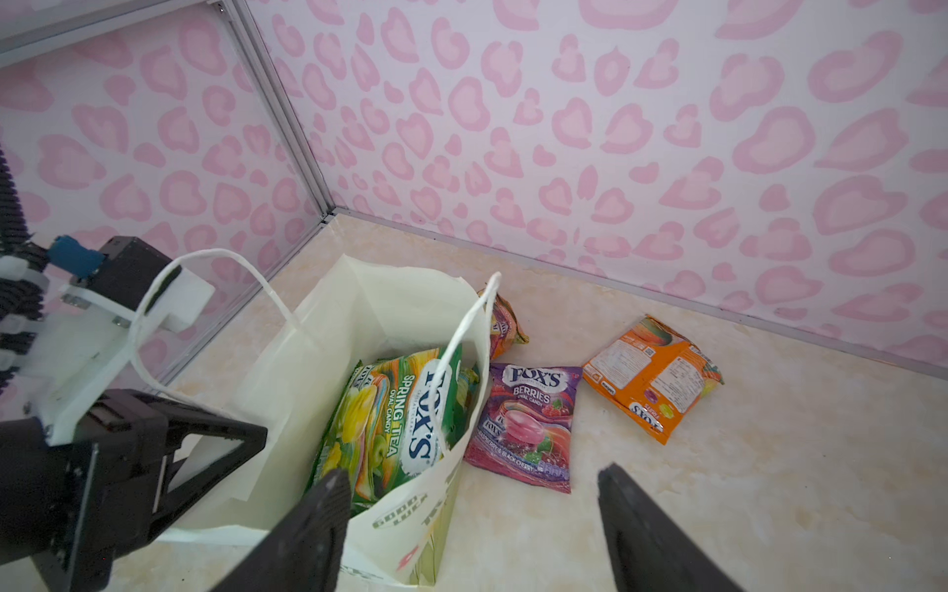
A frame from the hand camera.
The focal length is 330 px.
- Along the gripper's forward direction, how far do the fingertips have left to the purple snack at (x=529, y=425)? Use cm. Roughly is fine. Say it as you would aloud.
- Twenty-four centimetres
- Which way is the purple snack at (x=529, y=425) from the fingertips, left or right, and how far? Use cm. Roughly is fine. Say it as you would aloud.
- Right by seven centimetres
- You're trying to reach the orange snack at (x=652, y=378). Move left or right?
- Right
